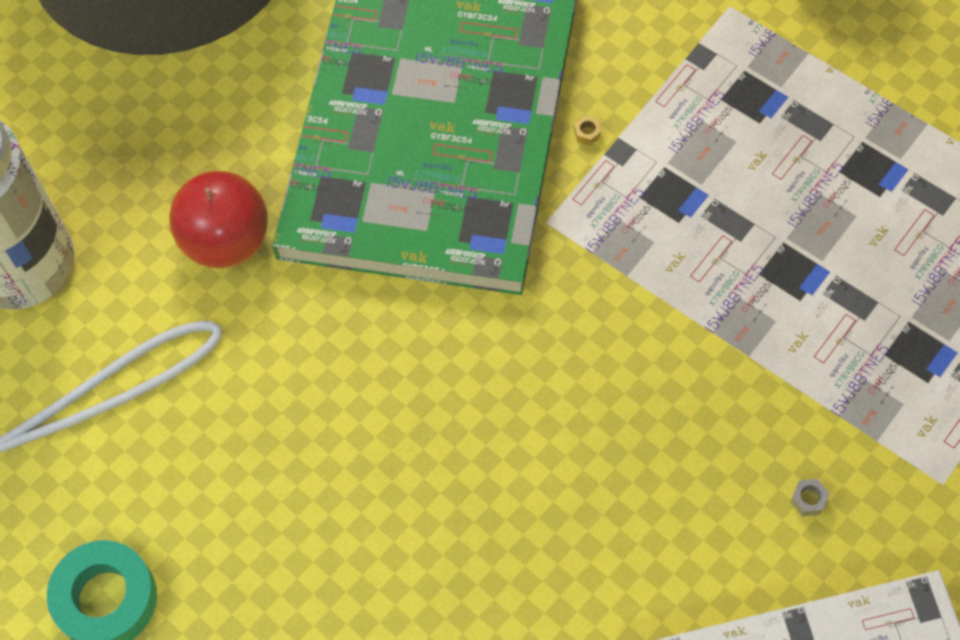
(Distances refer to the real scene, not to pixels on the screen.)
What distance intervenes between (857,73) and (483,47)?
9.92 inches

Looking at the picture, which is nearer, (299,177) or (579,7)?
(299,177)

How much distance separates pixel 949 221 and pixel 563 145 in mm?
254

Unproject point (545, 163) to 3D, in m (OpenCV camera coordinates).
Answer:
(0.043, -0.103, 1.108)

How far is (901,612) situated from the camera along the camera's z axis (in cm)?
93.3

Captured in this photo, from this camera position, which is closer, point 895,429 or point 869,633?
point 869,633

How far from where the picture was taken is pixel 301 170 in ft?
3.58

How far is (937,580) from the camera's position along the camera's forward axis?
940 mm

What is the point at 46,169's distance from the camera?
112.2cm

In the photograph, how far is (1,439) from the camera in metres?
1.03

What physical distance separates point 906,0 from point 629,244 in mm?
269

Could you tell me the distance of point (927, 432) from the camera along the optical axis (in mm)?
1021

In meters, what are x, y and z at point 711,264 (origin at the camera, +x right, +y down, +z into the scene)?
(0.148, -0.035, 1.074)

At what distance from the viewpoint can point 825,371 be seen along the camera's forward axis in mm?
1040

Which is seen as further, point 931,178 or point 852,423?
point 931,178

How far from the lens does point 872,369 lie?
1039mm

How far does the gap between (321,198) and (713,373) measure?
0.27 meters
